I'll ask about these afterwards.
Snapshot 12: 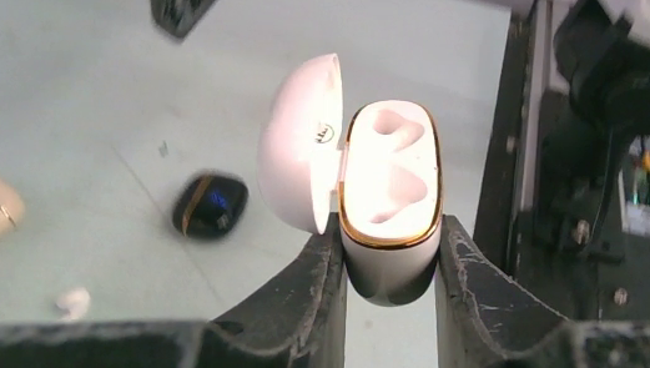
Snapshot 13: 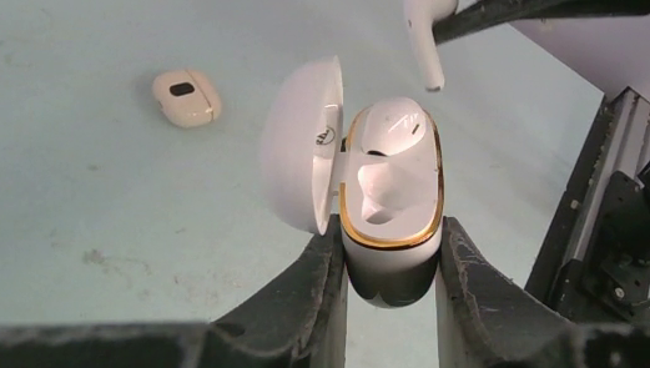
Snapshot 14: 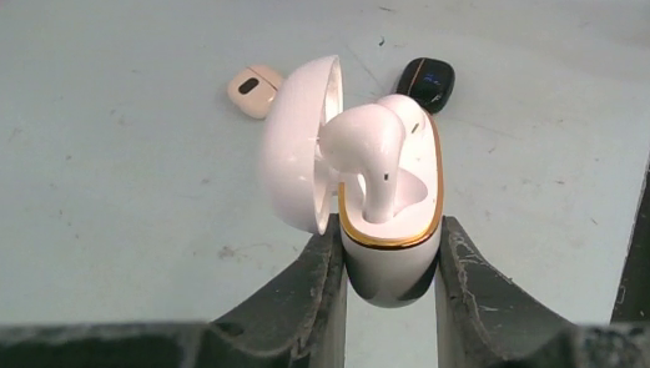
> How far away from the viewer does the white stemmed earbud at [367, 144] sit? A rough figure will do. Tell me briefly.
Depth: 11 centimeters.
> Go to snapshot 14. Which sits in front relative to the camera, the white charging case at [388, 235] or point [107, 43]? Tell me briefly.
The white charging case at [388, 235], by the look of it.
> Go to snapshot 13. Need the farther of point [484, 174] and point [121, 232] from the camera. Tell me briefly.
point [484, 174]
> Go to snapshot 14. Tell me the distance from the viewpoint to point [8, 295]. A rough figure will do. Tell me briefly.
Estimated at 44 centimeters.
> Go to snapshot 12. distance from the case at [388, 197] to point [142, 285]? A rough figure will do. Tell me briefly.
It comes to 29 centimeters.
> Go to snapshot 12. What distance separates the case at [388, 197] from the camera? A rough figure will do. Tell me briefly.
Approximately 11 centimeters.
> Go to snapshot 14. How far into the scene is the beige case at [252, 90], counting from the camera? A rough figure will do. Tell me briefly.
Depth: 47 centimeters.
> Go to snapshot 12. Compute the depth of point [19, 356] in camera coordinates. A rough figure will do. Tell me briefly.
The depth is 4 centimeters.
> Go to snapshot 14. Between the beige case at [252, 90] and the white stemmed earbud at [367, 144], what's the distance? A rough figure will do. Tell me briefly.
Looks like 37 centimeters.
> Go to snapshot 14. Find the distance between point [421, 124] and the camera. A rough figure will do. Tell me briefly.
13 centimeters or so.
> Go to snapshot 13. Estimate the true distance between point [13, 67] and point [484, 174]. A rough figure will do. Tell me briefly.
My estimate is 41 centimeters.
